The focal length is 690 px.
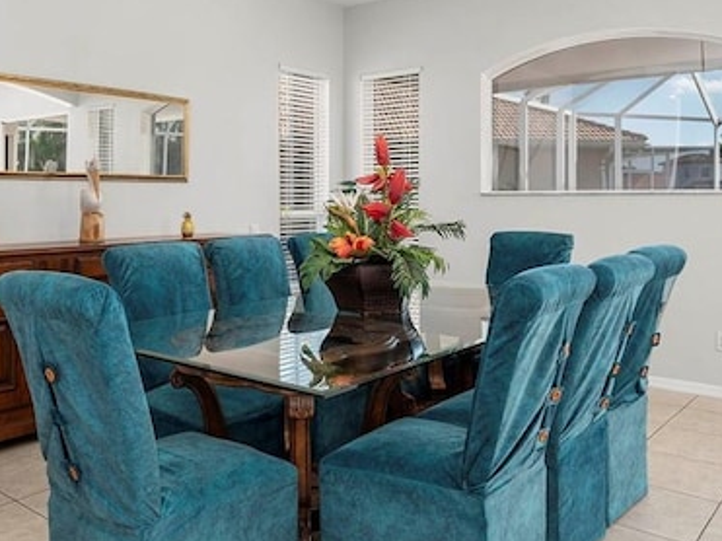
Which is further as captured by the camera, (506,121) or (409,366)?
(506,121)

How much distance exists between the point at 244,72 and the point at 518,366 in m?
4.22

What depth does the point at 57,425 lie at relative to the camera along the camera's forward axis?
1.76 m

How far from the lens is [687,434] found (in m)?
3.89

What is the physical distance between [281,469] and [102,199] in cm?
298

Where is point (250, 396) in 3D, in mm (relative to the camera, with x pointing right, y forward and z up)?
(-442, 2764, -491)

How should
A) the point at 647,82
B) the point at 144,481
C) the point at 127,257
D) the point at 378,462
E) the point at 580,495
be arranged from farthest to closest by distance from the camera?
the point at 647,82
the point at 127,257
the point at 580,495
the point at 378,462
the point at 144,481

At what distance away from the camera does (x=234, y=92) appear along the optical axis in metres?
5.28

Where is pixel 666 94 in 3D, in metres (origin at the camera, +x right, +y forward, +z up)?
(2.12, 4.77, 1.23)

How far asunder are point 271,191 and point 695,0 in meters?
3.36

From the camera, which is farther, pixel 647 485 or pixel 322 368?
pixel 647 485

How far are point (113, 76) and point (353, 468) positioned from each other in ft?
11.2

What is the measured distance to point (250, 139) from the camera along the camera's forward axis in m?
5.44

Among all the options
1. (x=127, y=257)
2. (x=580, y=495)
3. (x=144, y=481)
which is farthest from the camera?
(x=127, y=257)

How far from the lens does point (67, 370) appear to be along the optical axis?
5.45ft

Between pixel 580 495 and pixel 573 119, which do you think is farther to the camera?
pixel 573 119

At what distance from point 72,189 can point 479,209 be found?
3054 millimetres

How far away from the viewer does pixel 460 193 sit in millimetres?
5667

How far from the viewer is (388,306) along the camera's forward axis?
2.89m

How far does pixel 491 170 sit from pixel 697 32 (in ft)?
5.79

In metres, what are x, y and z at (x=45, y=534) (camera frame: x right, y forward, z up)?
(-1.21, 2.70, -1.00)

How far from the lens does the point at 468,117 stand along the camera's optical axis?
5581 mm

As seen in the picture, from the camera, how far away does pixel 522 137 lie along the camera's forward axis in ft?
17.9
